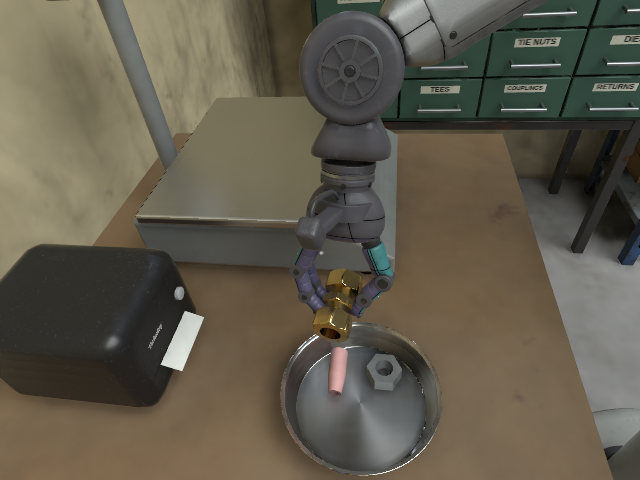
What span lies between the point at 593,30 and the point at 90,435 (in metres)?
1.34

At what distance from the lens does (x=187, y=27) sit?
1.03 metres

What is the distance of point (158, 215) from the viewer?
1.672 ft

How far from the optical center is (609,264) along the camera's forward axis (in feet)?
5.11

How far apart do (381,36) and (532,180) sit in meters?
1.97

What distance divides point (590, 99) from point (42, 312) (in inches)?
54.25

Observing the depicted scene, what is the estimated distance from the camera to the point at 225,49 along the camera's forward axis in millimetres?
1266

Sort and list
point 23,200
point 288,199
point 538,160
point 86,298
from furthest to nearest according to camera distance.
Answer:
point 538,160, point 23,200, point 288,199, point 86,298

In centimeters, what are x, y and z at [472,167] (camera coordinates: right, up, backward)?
(25.4, 12.1, -70.6)

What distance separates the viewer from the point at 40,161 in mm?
614

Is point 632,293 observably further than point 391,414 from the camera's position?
Yes

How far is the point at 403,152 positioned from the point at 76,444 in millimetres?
627

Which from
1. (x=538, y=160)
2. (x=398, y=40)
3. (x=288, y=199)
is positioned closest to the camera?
(x=398, y=40)

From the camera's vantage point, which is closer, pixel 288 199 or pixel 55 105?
pixel 288 199

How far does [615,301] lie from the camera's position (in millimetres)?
1438

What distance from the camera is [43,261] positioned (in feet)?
1.41

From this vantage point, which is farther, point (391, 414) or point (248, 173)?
point (248, 173)

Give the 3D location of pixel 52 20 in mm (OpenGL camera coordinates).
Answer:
(-394, 323, -625)

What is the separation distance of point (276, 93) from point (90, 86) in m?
1.21

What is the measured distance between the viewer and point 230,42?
51.28 inches

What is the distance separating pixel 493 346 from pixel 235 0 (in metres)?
1.31

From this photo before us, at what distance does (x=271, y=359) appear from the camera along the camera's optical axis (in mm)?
474

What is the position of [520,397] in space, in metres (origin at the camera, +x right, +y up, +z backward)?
(0.199, -0.156, -0.421)
